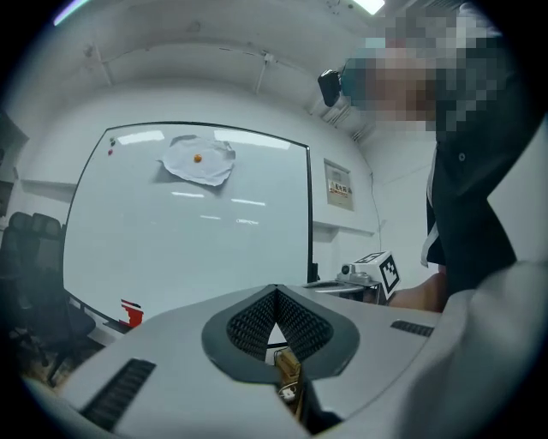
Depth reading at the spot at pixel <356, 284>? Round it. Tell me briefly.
Relative to the camera, the spot at pixel <356, 284> sits at a depth of 18 cm.
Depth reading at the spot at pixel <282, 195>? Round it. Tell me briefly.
Relative to the camera, the spot at pixel <282, 195> sits at a depth of 50 cm.
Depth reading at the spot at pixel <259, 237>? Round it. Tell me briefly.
Relative to the camera, the spot at pixel <259, 237> sits at a depth of 44 cm.
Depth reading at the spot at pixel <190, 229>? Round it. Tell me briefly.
Relative to the camera, the spot at pixel <190, 229> sits at a depth of 38 cm.
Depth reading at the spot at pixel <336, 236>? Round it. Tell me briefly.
Relative to the camera, the spot at pixel <336, 236> sits at a depth of 123 cm.
